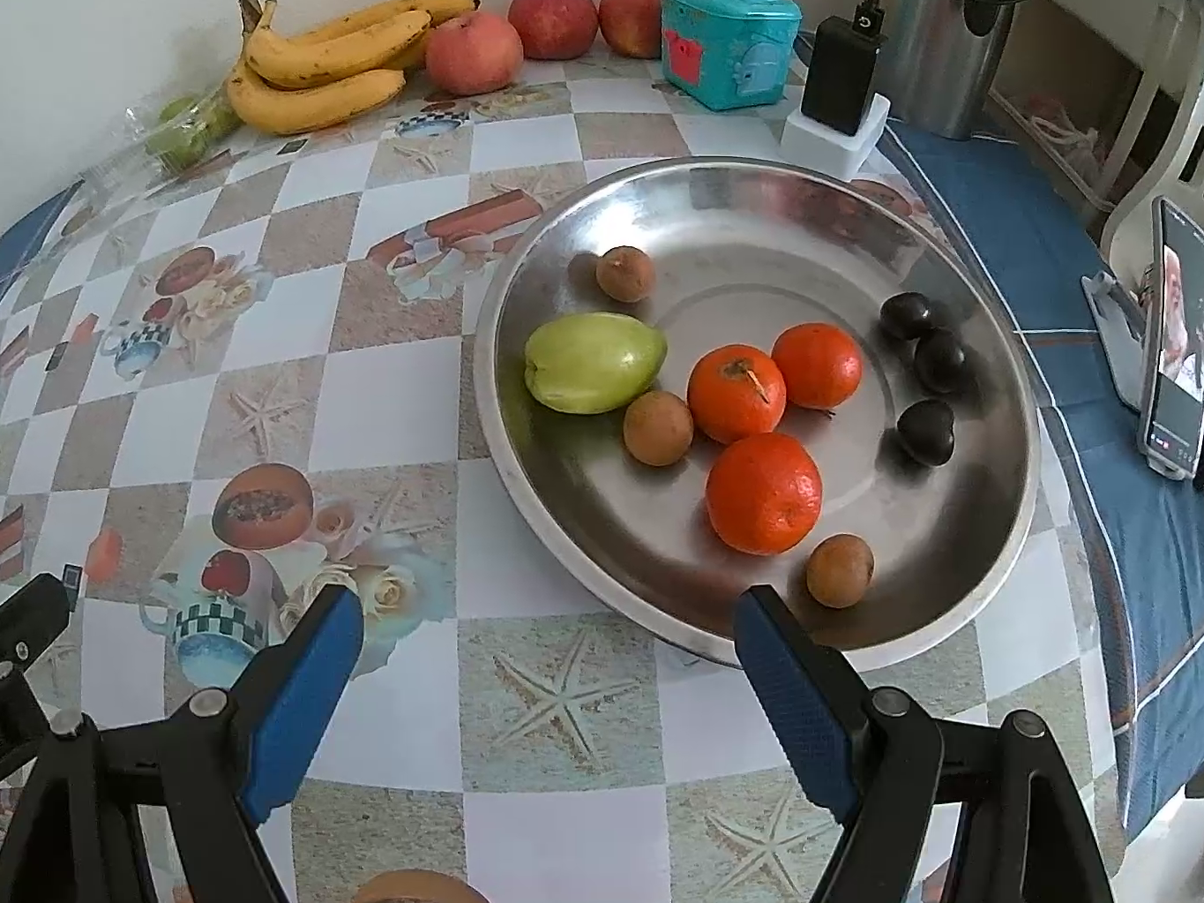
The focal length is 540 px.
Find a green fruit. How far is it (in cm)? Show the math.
Position in the image: (592, 362)
Edges: (524, 363), (662, 363)
Apparent span = 662 - 524 = 138 px
True span ~ 5.0 cm
Depth = focal length * true span / apparent span = 540 * 5.0 / 138 = 19.6 cm
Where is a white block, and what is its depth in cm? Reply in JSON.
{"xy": [829, 145], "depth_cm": 25.1}
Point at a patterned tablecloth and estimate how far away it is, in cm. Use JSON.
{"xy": [406, 458], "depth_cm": 21.2}
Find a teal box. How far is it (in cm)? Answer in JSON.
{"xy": [728, 42], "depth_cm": 25.9}
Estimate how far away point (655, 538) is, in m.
0.186
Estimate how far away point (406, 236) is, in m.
0.270
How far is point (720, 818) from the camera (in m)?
0.141
